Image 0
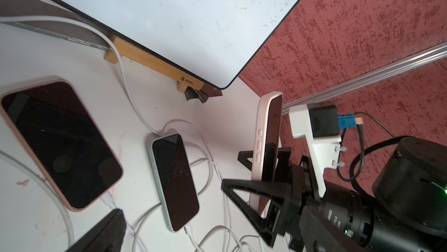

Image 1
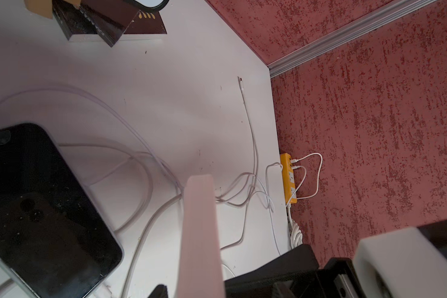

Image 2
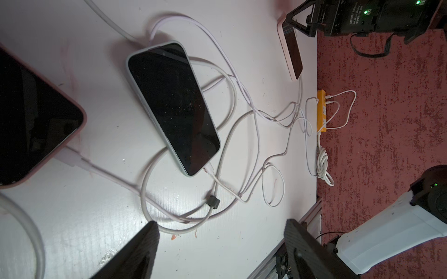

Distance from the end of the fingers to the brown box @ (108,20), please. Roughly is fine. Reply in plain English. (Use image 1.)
approx 28 centimeters
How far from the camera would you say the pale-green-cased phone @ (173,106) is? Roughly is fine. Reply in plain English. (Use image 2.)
Roughly 19 centimeters from the viewpoint.
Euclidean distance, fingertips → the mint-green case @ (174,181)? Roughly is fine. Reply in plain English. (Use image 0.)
About 25 centimeters from the mint-green case @ (174,181).
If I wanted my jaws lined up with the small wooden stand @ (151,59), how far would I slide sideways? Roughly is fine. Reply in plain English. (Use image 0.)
11 centimeters to the left, approximately.
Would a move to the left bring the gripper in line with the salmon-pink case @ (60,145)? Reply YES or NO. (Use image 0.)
YES
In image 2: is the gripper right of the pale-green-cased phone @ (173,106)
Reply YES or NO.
YES
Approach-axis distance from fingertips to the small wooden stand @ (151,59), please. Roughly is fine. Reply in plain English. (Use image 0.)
26 centimeters from the fingertips.
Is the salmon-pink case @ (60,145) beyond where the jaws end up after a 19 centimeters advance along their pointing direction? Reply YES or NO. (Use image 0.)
NO
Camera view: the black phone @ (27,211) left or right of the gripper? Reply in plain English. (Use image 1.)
Going by the photo, left.
